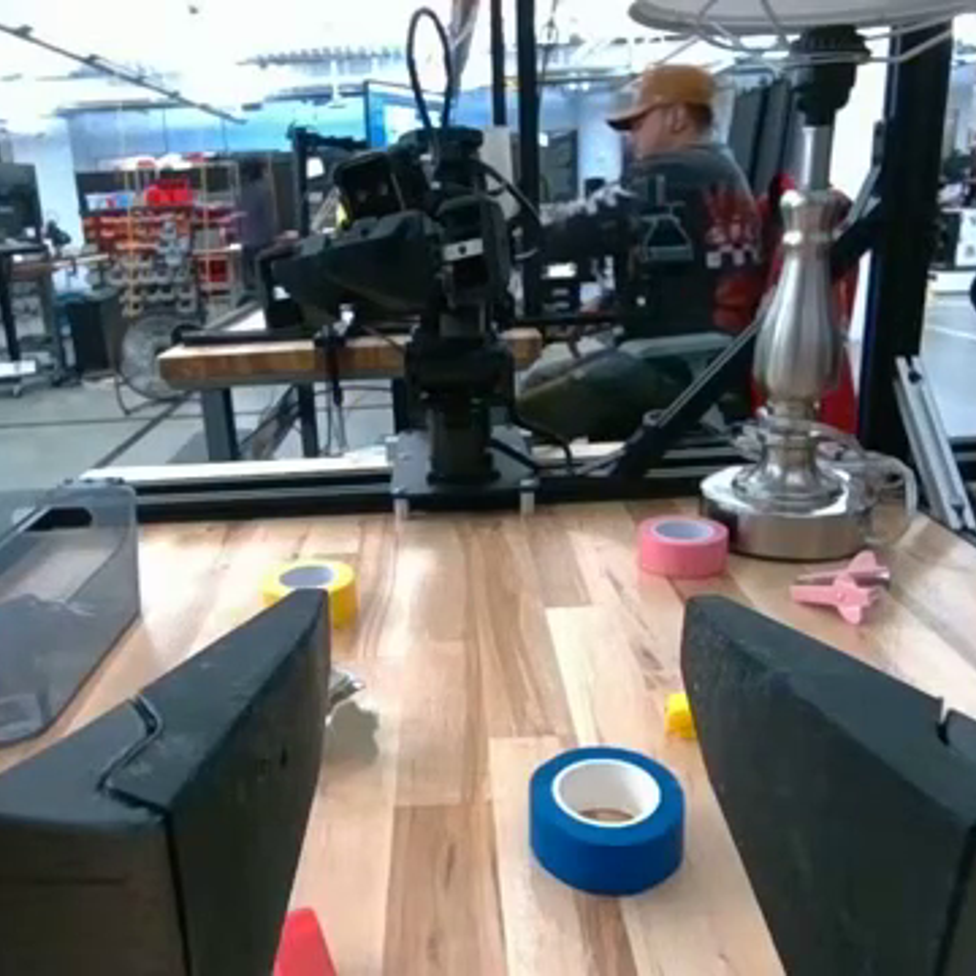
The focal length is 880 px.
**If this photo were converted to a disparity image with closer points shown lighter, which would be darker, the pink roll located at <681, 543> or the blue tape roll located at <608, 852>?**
The pink roll.

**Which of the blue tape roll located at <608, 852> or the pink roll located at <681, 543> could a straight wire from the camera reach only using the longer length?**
The pink roll.

